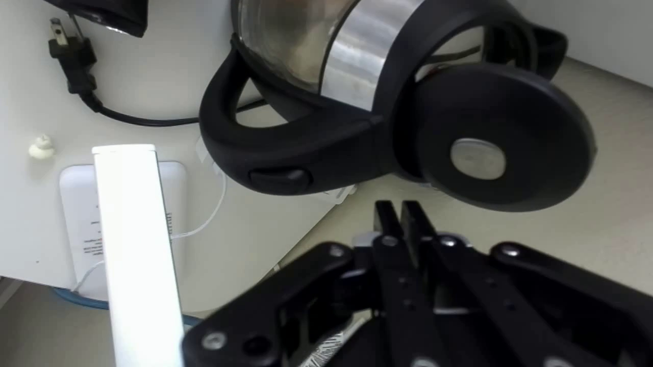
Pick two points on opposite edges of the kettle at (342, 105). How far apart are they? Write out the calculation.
Actual size ≈ 20.7 cm
Edge pixels: (201, 105), (577, 105)
Apparent size = 577 − 201 = 376 px
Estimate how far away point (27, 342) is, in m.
0.91
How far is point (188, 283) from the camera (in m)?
0.50
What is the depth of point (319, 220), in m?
0.55
